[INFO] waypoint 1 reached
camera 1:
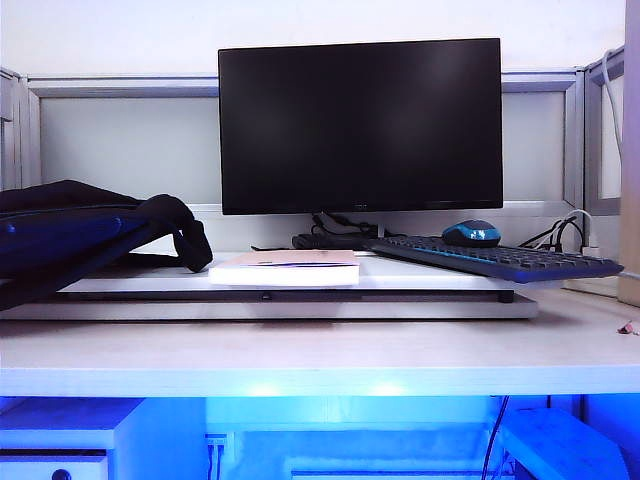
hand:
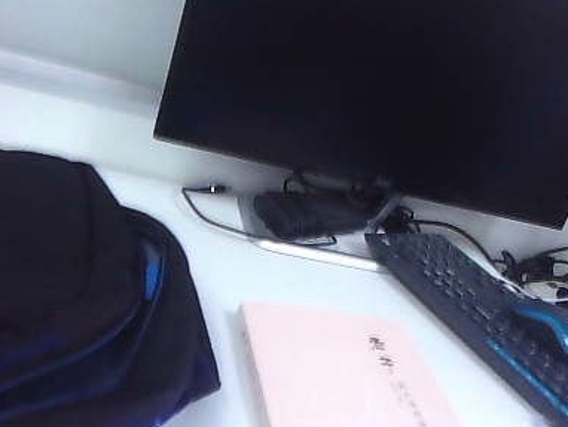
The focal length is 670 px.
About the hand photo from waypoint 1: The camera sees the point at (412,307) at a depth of 73.4 centimetres.
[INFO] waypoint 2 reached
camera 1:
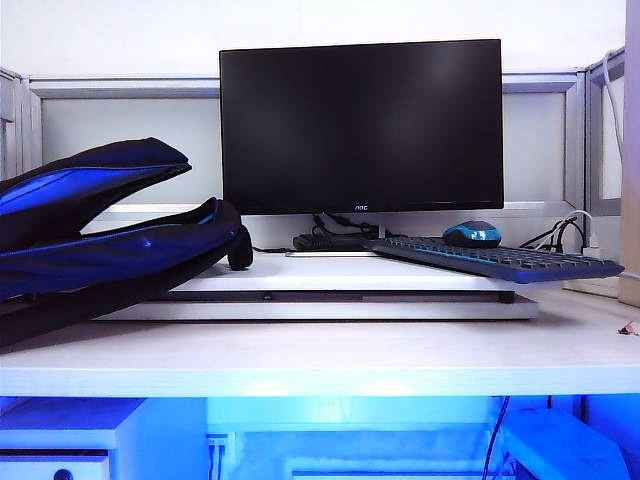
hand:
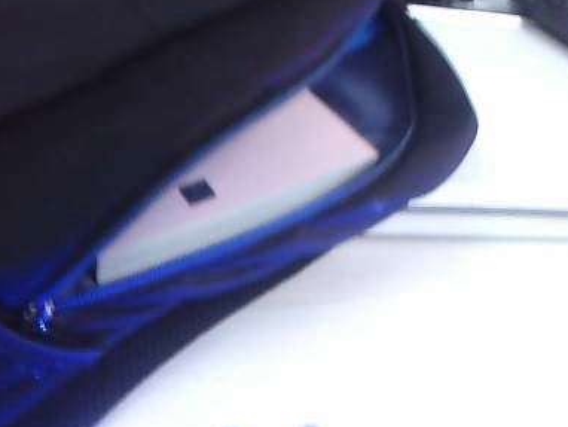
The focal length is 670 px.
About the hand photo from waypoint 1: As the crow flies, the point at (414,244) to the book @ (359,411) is 34.9 centimetres.
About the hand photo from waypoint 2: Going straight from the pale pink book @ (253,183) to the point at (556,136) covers 28.1 centimetres.
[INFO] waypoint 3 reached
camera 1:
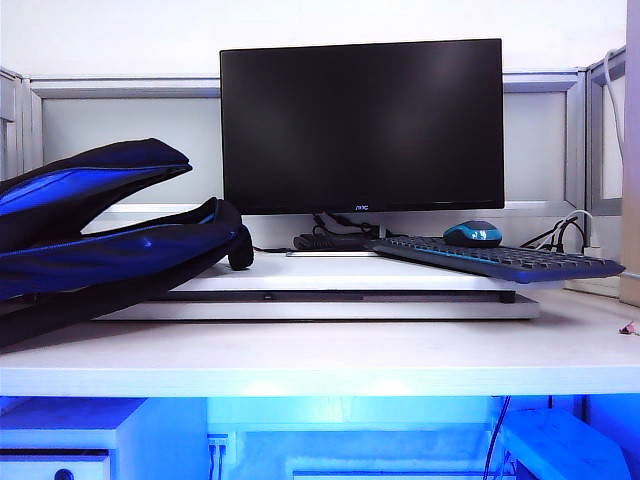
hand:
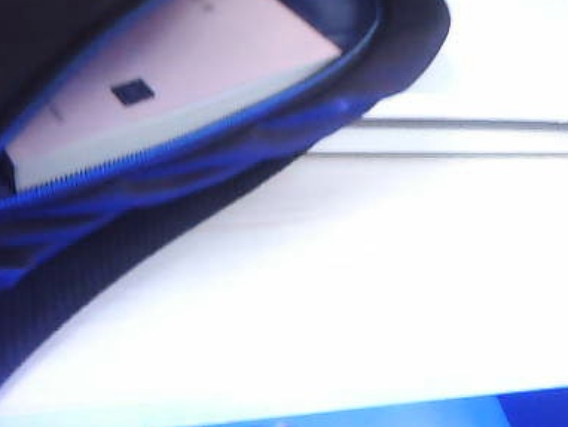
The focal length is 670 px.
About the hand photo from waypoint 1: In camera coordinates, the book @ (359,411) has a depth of 50.8 centimetres.
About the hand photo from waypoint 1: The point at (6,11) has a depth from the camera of 76.1 centimetres.
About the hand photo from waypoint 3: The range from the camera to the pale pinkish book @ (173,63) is 31.6 centimetres.
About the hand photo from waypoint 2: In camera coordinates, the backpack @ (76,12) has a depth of 30.4 centimetres.
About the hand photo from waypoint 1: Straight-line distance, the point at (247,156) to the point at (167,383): 41.6 centimetres.
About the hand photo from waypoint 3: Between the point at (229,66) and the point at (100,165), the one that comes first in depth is the point at (100,165).
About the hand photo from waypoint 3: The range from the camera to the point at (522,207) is 42.3 centimetres.
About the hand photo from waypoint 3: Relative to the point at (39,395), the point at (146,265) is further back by 5.5 centimetres.
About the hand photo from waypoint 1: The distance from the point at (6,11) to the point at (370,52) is 40.2 centimetres.
